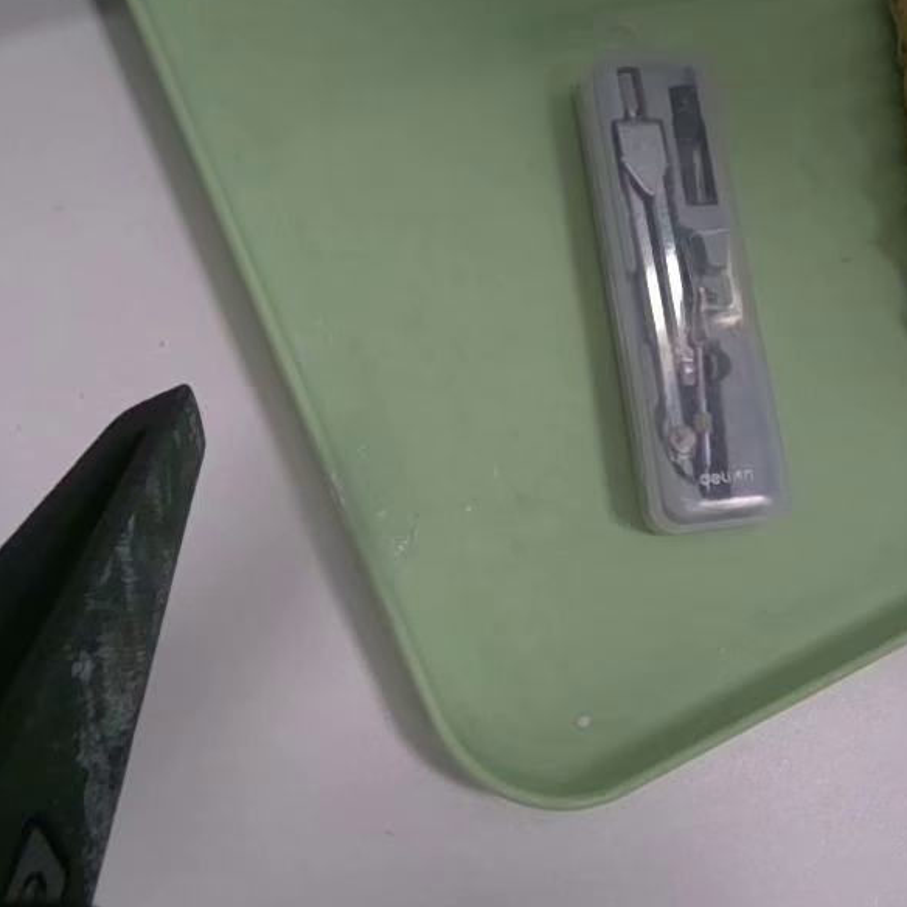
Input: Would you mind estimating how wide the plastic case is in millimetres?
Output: About 36 mm
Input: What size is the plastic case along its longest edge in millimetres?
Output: About 120 mm
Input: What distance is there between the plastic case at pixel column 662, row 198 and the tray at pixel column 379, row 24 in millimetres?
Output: About 86 mm
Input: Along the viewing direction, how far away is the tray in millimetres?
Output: About 259 mm
